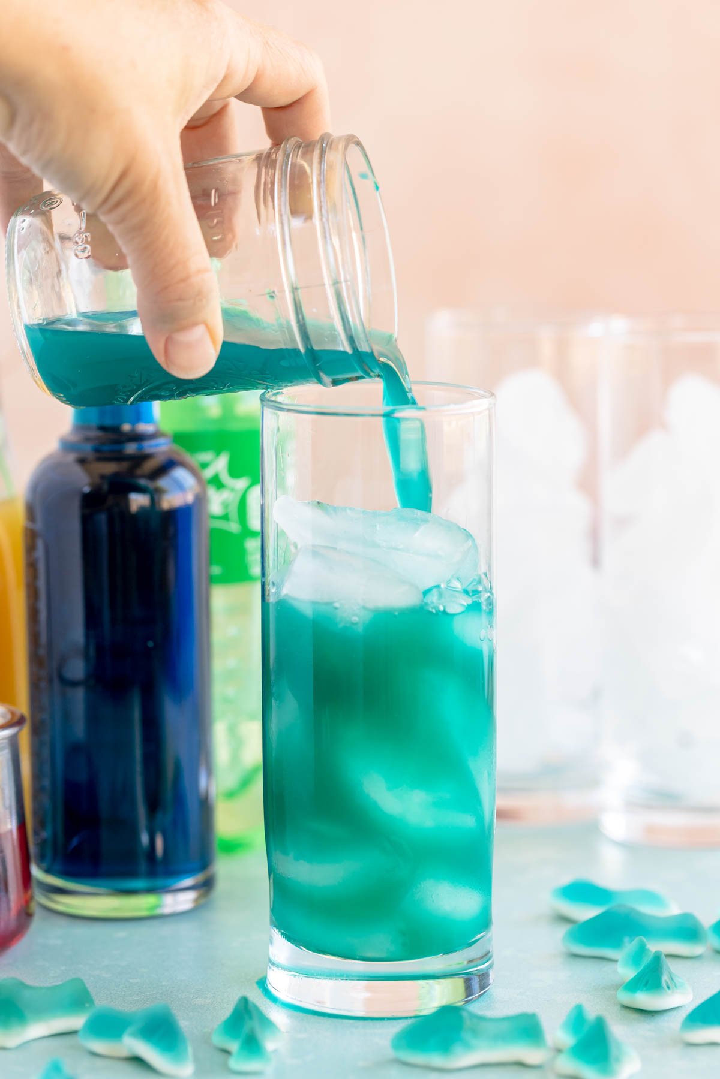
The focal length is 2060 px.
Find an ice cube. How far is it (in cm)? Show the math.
Pixel: (384, 539)
Edge pixels: (274, 512), (477, 562)
Size in pixels = sqrt((477 - 274)^2 + (562 - 512)^2) = 209 px
Real size: about 5.3 cm
Distance = focal length * real size / size in pixels = 2060 * 5.3 / 209 = 52.2 cm
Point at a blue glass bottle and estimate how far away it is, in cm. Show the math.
Pixel: (121, 671)
Edge pixels: (113, 408), (125, 913)
Size in pixels = sqrt((125 - 113)^2 + (913 - 408)^2) = 505 px
Real size: about 14.8 cm
Distance = focal length * real size / size in pixels = 2060 * 14.8 / 505 = 60.4 cm
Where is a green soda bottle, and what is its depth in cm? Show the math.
Pixel: (232, 599)
Edge pixels: (222, 395), (245, 845)
Size in pixels = sqrt((245 - 222)^2 + (845 - 395)^2) = 451 px
Real size: about 14.2 cm
Distance = focal length * real size / size in pixels = 2060 * 14.2 / 451 = 64.9 cm
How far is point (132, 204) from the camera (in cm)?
49.5
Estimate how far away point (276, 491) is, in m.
0.539
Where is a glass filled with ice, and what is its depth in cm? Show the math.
Pixel: (379, 697)
Edge pixels: (375, 382), (379, 1012)
Size in pixels = sqrt((379 - 375)^2 + (1012 - 382)^2) = 630 px
Real size: about 16.2 cm
Distance = focal length * real size / size in pixels = 2060 * 16.2 / 630 = 53.0 cm
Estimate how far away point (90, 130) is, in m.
0.491
